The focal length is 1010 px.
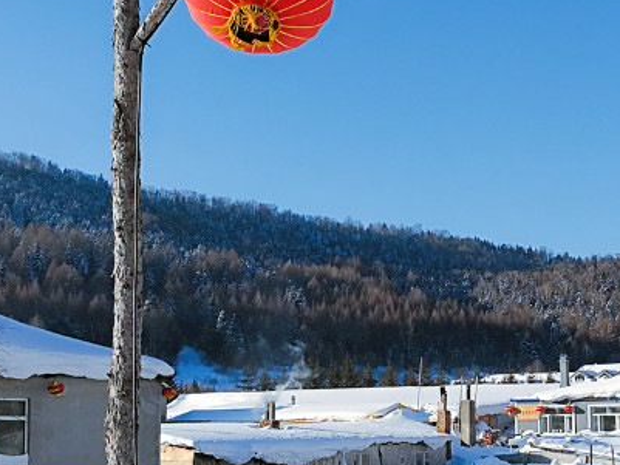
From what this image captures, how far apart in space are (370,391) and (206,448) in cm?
3136

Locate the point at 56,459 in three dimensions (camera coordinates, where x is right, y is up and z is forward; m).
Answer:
(-4.35, -3.95, 18.22)

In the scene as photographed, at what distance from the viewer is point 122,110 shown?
5747mm

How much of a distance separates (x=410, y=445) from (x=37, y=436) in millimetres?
21527

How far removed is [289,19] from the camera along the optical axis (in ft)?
17.1

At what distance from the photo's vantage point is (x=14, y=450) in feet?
58.4

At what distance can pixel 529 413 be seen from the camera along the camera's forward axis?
53972 millimetres

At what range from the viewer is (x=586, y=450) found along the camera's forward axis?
34930 mm

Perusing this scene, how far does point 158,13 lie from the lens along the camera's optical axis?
558 cm

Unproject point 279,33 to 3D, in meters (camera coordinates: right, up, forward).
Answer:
(-0.15, 1.02, 5.21)

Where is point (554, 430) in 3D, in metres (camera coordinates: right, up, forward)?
(11.16, -9.04, 44.94)

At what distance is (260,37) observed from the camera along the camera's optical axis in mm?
5194

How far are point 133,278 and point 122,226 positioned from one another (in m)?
0.30

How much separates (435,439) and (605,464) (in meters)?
7.18

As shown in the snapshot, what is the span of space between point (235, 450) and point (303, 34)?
27990mm

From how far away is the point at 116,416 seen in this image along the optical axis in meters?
5.51

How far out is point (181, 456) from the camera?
3086cm
